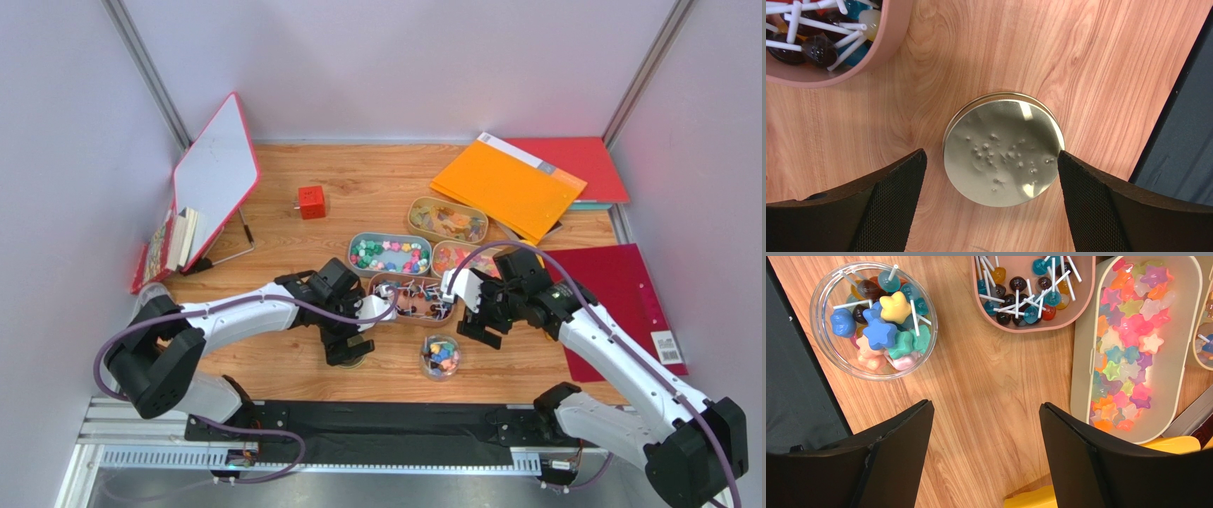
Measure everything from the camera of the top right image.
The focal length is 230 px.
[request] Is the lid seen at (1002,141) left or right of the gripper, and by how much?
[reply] Probably 0.7 cm right.
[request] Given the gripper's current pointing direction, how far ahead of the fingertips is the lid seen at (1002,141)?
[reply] The lid seen at (1002,141) is 0.7 cm ahead.
